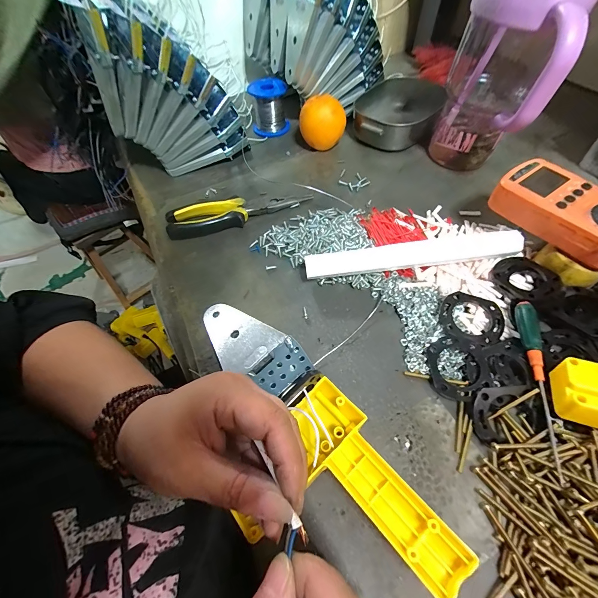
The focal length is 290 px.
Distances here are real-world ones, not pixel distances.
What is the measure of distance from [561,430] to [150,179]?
1.875 feet

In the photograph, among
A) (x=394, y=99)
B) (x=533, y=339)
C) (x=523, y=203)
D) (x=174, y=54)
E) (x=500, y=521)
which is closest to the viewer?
(x=500, y=521)

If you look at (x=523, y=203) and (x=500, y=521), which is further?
(x=523, y=203)

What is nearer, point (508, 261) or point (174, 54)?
point (508, 261)

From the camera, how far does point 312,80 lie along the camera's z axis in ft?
1.471

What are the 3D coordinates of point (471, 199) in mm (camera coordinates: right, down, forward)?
(237, -136, 391)

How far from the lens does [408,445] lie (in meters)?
0.233

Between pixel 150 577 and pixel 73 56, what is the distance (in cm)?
62.4

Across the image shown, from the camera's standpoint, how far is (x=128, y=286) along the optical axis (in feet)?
4.319

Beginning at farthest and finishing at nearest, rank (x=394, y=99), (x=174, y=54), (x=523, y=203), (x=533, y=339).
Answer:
(x=394, y=99)
(x=174, y=54)
(x=523, y=203)
(x=533, y=339)

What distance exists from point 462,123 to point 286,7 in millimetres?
315

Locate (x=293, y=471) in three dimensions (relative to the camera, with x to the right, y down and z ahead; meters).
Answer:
(-0.003, 0.089, 0.147)

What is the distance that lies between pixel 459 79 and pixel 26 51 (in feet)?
2.066

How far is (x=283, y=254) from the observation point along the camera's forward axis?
35.3 centimetres

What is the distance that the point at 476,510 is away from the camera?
0.699ft

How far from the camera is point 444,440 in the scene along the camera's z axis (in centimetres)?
23.7

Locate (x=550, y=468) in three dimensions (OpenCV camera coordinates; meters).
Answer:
(0.188, 0.127, 0.214)

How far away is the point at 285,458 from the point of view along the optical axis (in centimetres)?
14.8

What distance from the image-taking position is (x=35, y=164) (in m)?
0.725

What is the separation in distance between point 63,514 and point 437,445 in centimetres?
25.5

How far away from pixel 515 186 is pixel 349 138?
0.926ft

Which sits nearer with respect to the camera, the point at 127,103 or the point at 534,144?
the point at 127,103

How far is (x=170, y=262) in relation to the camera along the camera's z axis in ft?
1.172
